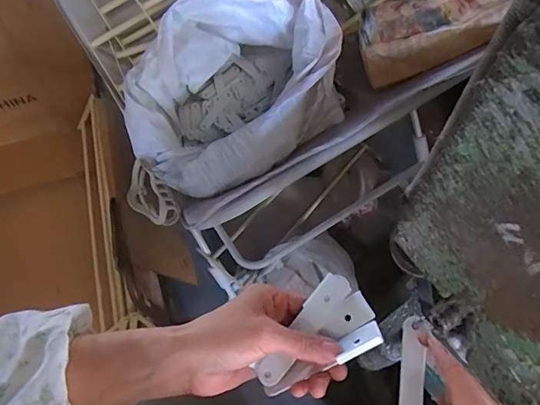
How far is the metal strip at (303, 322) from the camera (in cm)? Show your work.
Opposite edges: (344, 277), (259, 380)
True span ≈ 10.3 cm
Apparent span = √((344 - 259)² + (380 - 277)²) = 134 px
Focal length ≈ 450 px
Distance = focal length × true span / apparent span = 450 × 10.3 / 134 = 34.6 cm
